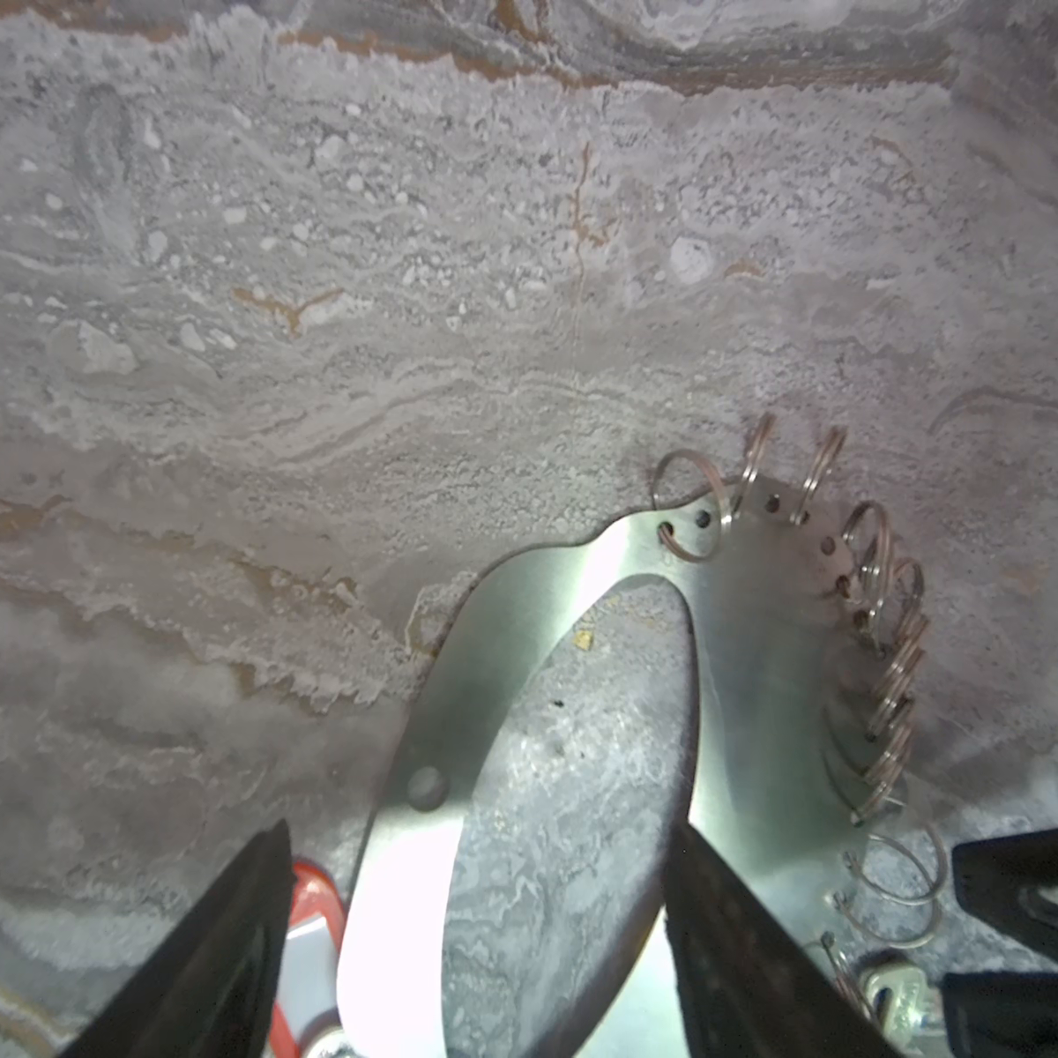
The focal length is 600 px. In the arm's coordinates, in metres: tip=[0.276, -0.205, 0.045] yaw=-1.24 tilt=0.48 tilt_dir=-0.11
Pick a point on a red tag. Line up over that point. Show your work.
Red tag: at (315, 893)
Where the gripper would land: (434, 764)
Error right in the image ≈ -0.026 m
Error up in the image ≈ -0.023 m
Image right, in the arm's axes = (cos(yaw), sin(yaw)) = (cos(-1.24), sin(-1.24)) = (0.325, -0.946)
Image up, in the arm's axes = (-sin(yaw), cos(yaw)) = (0.946, 0.325)
Move = error right * image right + error up * image up = -0.026 * (0.325, -0.946) + (-0.023) * (0.946, 0.325) = (-0.030, 0.017) m
Goal = tip + move = (0.276, -0.205) + (-0.030, 0.017) = (0.246, -0.188) m
Distance to move = sqrt((-0.030)^2 + 0.017^2) = 0.034 m
Lined up to begin with (within 0.02 m)? 0.034 >= 0.02, so no
